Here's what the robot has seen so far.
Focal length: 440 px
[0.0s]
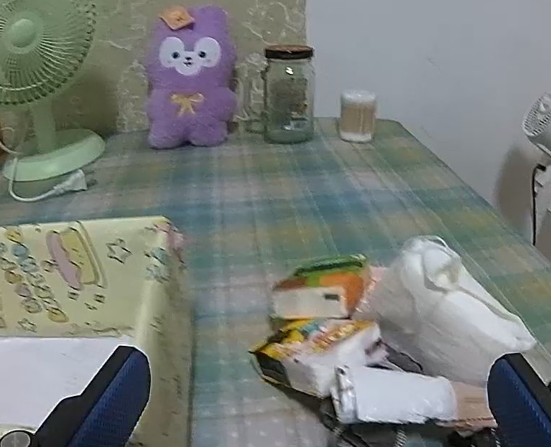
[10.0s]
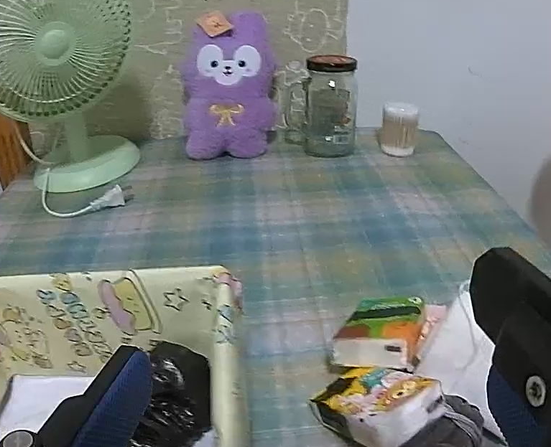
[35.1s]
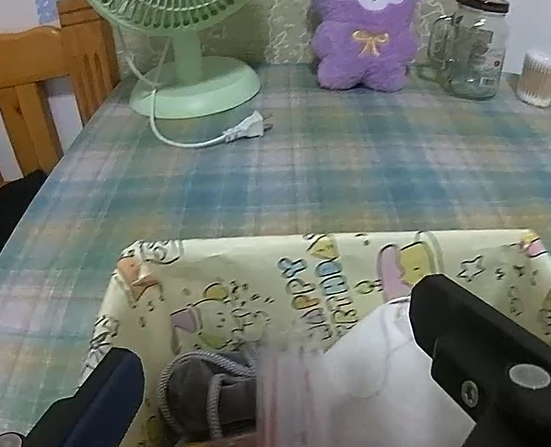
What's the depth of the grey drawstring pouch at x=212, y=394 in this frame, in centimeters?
16.7 centimetres
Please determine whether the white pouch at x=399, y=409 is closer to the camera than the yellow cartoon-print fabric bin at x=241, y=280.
yes
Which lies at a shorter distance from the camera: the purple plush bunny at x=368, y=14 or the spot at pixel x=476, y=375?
the spot at pixel x=476, y=375
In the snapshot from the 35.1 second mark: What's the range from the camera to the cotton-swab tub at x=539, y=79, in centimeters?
51.1 centimetres
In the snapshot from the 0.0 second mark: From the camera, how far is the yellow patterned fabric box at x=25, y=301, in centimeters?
26.6 centimetres
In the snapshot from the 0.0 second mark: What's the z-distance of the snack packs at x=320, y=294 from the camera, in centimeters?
27.7 centimetres
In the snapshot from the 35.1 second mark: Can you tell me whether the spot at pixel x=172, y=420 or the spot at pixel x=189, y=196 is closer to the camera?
the spot at pixel x=172, y=420
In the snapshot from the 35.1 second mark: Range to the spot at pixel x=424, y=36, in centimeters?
58.7 centimetres
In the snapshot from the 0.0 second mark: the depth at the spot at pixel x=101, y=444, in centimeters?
8.2 centimetres
